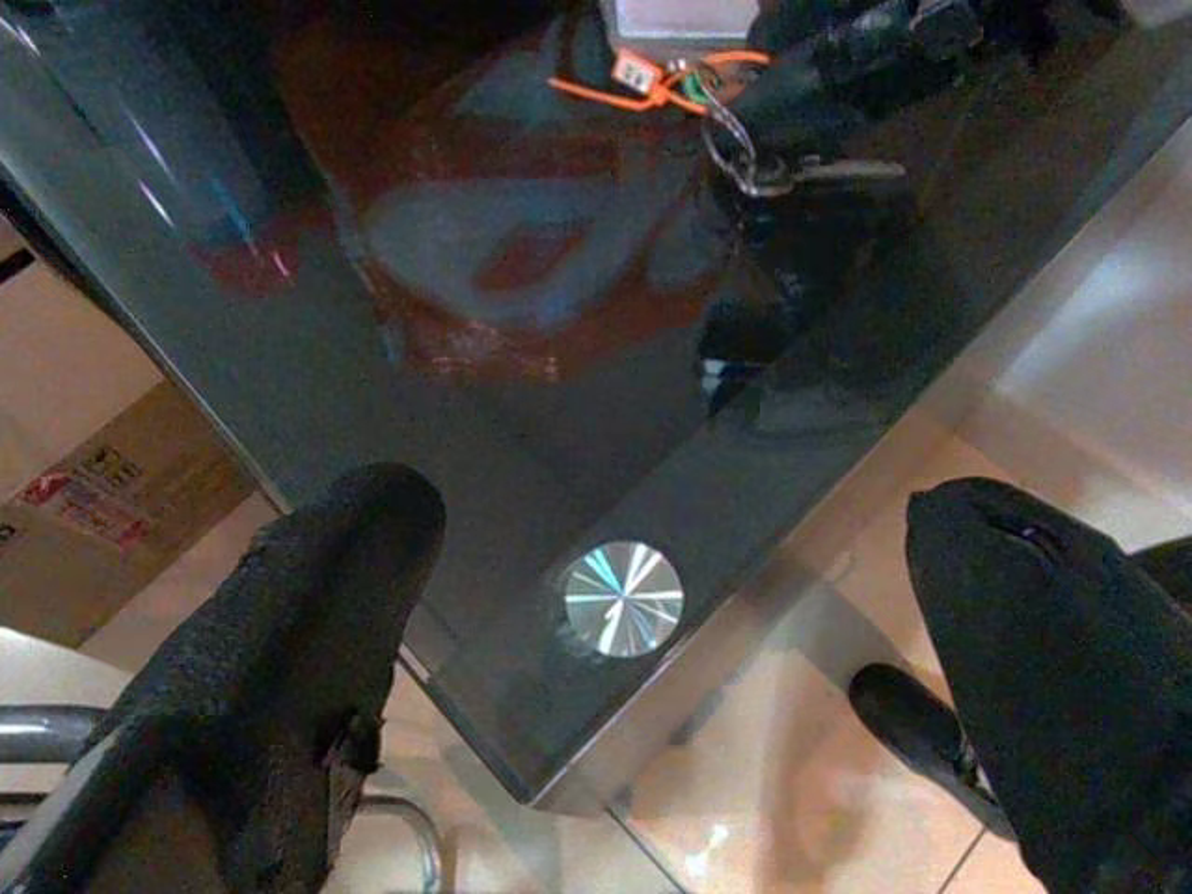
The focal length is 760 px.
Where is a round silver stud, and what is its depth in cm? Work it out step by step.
Pixel: (623, 600)
Edge pixels: (563, 608), (682, 592)
Size in pixels = √((682 - 563)² + (608 - 592)²) = 120 px
Physical size ≈ 3.0 cm
Depth = focal length · physical size / size in pixels = 760 · 3.0 / 120 = 19.0 cm
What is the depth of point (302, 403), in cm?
22.2
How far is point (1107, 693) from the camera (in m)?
0.065
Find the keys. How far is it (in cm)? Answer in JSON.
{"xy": [757, 159], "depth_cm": 24.7}
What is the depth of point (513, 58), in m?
0.278
